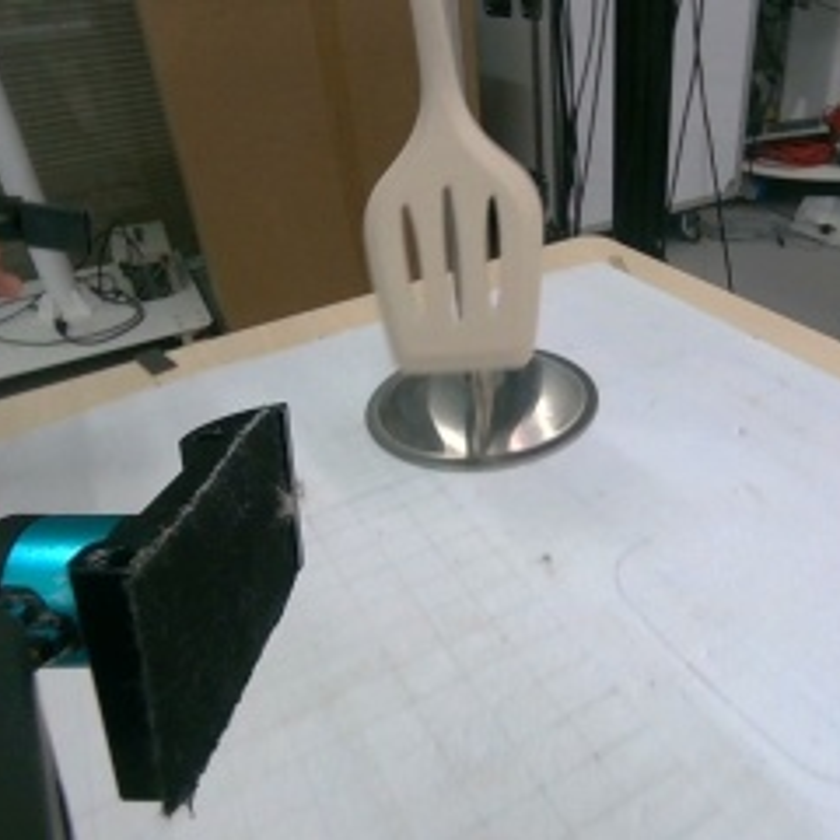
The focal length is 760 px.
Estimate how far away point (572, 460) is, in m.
0.434
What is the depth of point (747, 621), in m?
0.324
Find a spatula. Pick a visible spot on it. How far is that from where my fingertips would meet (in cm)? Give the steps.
Where the fingertips would meet: pixel (560, 463), depth ≈ 11.2 cm
Spatula: pixel (453, 204), depth ≈ 33.9 cm
Forward = object depth - fingertip depth = 33.9 - 11.2 = 22.7 cm
Right of the fingertips ≈ -3.0 cm
Down from the fingertips ≈ -10.2 cm
Total distance = sqrt(forward^2 + right^2 + down^2) = sqrt(22.7^2 + (-3.0)^2 + (-10.2)^2) = 25.1 cm
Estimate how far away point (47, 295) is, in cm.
205.5
